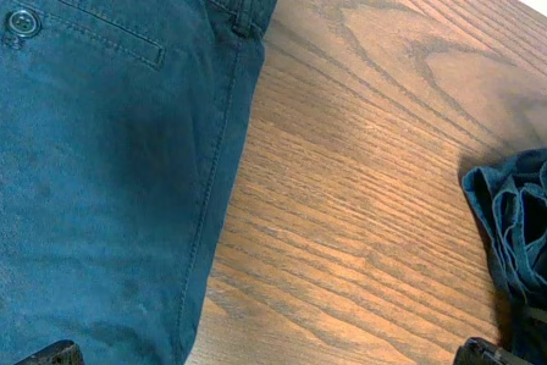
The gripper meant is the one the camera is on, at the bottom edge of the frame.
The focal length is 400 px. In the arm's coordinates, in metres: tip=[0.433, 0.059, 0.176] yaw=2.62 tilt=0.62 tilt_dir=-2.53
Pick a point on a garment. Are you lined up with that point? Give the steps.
Garment: at (65, 104)
Spot straight below the gripper: (192, 296)
Error right in the image ≈ -0.073 m
Error up in the image ≈ 0.103 m
Image right, in the arm's axes = (cos(yaw), sin(yaw)) = (cos(2.62), sin(2.62)) = (-0.867, 0.498)
Image up, in the arm's axes = (-sin(yaw), cos(yaw)) = (-0.498, -0.867)
Move = error right · image right + error up · image up = -0.073 · (-0.867, 0.498) + 0.103 · (-0.498, -0.867) = (0.012, -0.126) m
New position = tip + move = (0.433, 0.059) + (0.012, -0.126) = (0.445, -0.067) m
Distance to move = √(0.012² + (-0.126)²) = 0.127 m
Lined up (within 0.02 m)? 0.127 ≥ 0.02, so no
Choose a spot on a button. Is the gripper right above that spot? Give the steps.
Button: at (21, 18)
Spot straight below the gripper: (192, 296)
Error right in the image ≈ -0.096 m
Error up in the image ≈ 0.145 m
Image right, in the arm's axes = (cos(yaw), sin(yaw)) = (cos(2.62), sin(2.62)) = (-0.867, 0.498)
Image up, in the arm's axes = (-sin(yaw), cos(yaw)) = (-0.498, -0.867)
Move = error right · image right + error up · image up = -0.096 · (-0.867, 0.498) + 0.145 · (-0.498, -0.867) = (0.011, -0.174) m
New position = tip + move = (0.433, 0.059) + (0.011, -0.174) = (0.444, -0.115) m
Distance to move = √(0.011² + (-0.174)²) = 0.174 m
Lined up (within 0.02 m)? 0.174 ≥ 0.02, so no
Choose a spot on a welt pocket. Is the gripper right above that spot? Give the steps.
Welt pocket: at (65, 18)
Spot straight below the gripper: (192, 296)
Error right in the image ≈ -0.075 m
Error up in the image ≈ 0.149 m
Image right, in the arm's axes = (cos(yaw), sin(yaw)) = (cos(2.62), sin(2.62)) = (-0.867, 0.498)
Image up, in the arm's axes = (-sin(yaw), cos(yaw)) = (-0.498, -0.867)
Move = error right · image right + error up · image up = -0.075 · (-0.867, 0.498) + 0.149 · (-0.498, -0.867) = (-0.009, -0.167) m
New position = tip + move = (0.433, 0.059) + (-0.009, -0.167) = (0.424, -0.108) m
Distance to move = √((-0.009)² + (-0.167)²) = 0.167 m
Lined up (within 0.02 m)? 0.167 ≥ 0.02, so no
